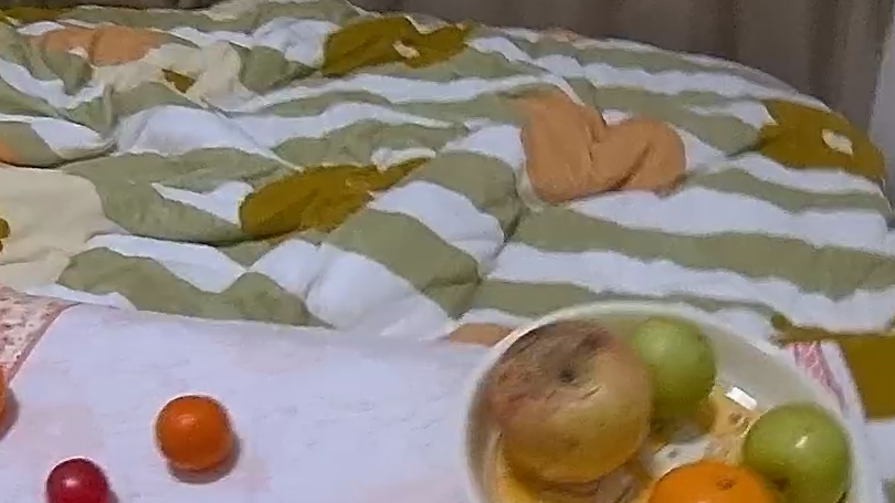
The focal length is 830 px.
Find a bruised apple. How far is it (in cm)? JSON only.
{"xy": [568, 394], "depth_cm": 33.8}
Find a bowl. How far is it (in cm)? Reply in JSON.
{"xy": [758, 374], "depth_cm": 39.5}
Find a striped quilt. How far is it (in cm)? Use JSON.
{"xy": [273, 155], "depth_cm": 96.7}
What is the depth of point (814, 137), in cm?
97.4
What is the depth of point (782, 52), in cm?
129.7
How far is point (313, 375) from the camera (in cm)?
44.3
